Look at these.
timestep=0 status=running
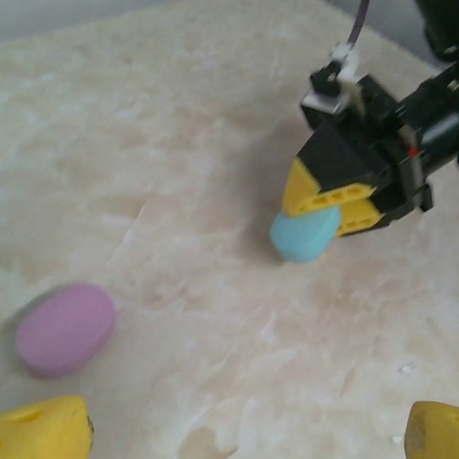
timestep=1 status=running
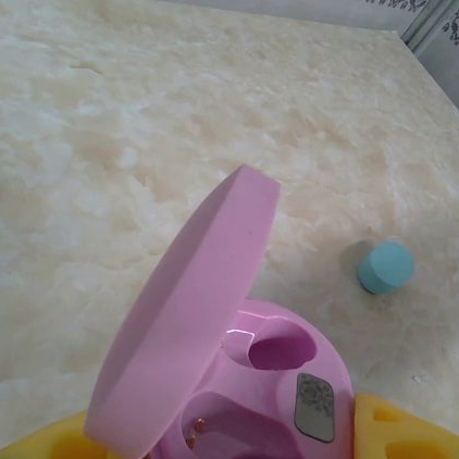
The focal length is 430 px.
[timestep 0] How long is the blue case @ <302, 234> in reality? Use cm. Approximately 4.7 cm
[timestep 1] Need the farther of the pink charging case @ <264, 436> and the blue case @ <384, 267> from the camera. The blue case
